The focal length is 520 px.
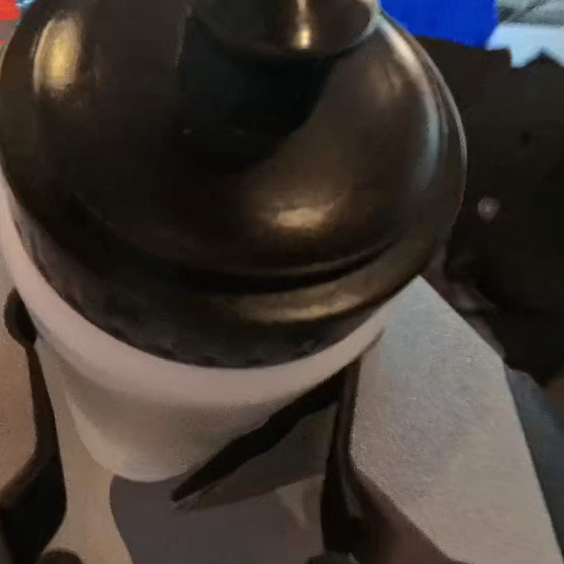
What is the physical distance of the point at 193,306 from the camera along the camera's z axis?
0.204 ft

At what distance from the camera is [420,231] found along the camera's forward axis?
0.07 meters

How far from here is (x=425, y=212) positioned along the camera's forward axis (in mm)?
70

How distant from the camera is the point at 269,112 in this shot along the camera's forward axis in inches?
2.33

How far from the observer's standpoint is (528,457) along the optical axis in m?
0.08

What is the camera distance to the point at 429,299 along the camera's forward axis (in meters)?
0.11
